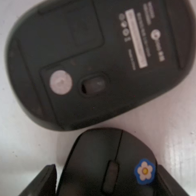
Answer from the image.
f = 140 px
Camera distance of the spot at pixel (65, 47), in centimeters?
6cm
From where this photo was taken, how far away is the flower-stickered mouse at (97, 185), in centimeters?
8cm
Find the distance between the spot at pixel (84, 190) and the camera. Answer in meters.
0.08m
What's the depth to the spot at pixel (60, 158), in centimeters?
11cm
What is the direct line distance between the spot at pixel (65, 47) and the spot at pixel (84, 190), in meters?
0.07m
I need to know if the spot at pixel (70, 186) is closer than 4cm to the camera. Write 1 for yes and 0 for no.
0
